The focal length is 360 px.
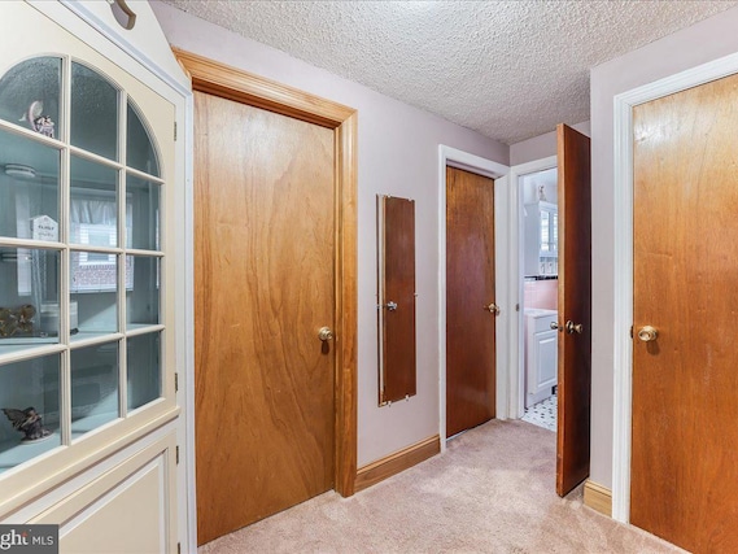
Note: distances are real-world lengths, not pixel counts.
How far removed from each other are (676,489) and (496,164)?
2.27 m

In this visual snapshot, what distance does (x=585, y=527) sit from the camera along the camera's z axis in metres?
1.67

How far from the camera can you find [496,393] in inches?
119

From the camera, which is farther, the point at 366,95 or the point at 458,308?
the point at 458,308

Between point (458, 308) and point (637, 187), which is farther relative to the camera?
point (458, 308)

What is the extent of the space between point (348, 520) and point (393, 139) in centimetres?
209

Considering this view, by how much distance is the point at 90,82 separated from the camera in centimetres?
108

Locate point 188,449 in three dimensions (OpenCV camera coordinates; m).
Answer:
(-0.74, 0.71, 1.51)

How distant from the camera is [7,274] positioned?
951 mm

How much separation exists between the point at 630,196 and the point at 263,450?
217 cm

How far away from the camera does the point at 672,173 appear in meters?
1.56

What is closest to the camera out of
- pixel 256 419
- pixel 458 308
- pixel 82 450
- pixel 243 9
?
pixel 82 450

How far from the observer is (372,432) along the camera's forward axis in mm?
2093

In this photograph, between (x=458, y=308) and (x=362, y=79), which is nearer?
(x=362, y=79)

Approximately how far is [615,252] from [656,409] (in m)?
0.75

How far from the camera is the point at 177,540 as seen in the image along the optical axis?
1384mm

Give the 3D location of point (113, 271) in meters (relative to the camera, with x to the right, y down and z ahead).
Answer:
(-0.81, -0.02, 1.18)

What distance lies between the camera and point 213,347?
1643mm

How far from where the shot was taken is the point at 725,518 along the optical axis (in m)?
1.43

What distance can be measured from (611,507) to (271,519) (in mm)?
1688

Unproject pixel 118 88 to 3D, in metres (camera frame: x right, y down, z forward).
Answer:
(-0.77, -0.58, 1.14)

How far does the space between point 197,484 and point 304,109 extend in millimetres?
1812

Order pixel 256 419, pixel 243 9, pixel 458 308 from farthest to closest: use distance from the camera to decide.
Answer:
pixel 458 308 > pixel 256 419 > pixel 243 9
